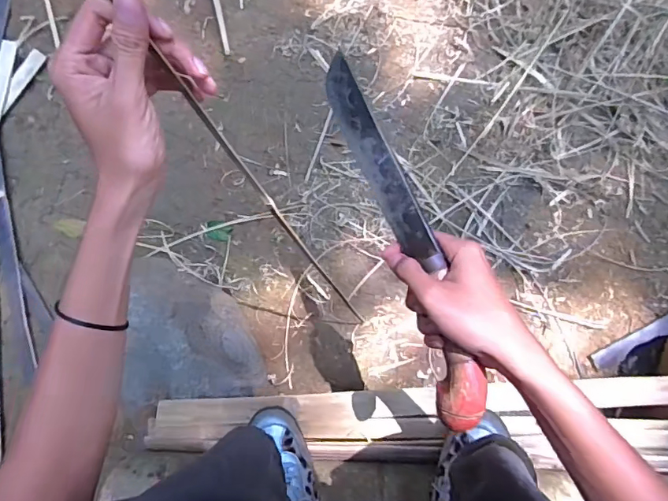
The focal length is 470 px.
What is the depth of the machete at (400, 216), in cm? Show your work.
Edges: (338, 50), (470, 430)
Actual size ~ 35.3 cm
Size in the image = sqrt((470 - 338)**2 + (430 - 50)**2) = 402 px
Depth = focal length * actual size / size in the image = 470 * 35.3 / 402 = 41.3 cm
